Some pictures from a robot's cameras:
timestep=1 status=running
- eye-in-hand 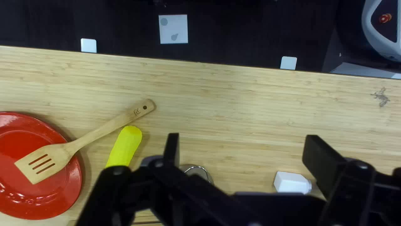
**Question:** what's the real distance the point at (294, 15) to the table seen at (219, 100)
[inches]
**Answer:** Around 42 in.

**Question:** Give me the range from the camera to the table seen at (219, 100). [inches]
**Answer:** Around 18 in.

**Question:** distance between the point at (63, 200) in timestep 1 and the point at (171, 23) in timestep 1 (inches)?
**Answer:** Around 42 in.

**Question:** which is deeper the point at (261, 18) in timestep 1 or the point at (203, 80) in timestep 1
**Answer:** The point at (261, 18) in timestep 1.

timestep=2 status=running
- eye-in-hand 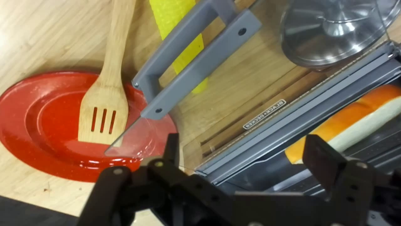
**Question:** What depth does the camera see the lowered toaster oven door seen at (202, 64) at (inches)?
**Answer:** Around 7 in.

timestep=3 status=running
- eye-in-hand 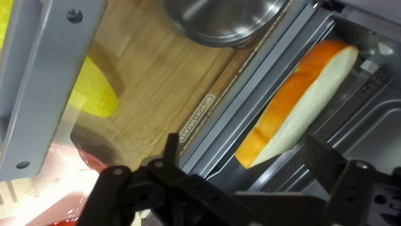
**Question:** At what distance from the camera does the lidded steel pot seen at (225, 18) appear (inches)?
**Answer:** Around 7 in.

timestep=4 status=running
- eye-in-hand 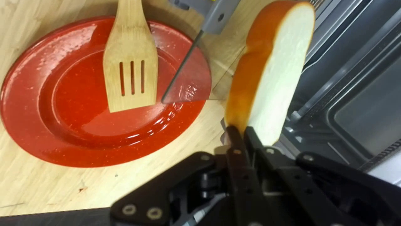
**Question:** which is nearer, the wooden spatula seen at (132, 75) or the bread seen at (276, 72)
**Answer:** The bread.

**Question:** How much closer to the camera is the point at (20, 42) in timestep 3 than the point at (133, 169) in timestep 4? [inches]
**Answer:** 14 in.

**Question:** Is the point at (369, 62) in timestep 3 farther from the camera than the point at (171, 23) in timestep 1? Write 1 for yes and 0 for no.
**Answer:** 0

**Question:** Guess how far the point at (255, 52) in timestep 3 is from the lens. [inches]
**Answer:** Around 8 in.

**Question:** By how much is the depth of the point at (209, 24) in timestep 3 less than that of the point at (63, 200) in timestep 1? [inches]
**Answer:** 13 in.

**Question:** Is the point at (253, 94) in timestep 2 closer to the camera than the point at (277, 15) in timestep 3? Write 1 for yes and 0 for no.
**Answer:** 0

